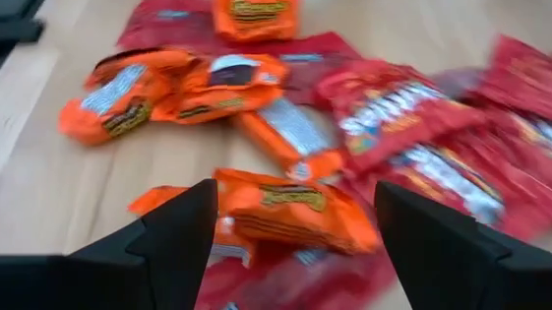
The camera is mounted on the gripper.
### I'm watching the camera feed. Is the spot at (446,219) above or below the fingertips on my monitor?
below

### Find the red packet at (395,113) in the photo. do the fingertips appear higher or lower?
lower

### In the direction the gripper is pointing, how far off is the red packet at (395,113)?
5.9 cm

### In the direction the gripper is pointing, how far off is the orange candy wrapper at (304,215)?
2.0 cm

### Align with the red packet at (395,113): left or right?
right

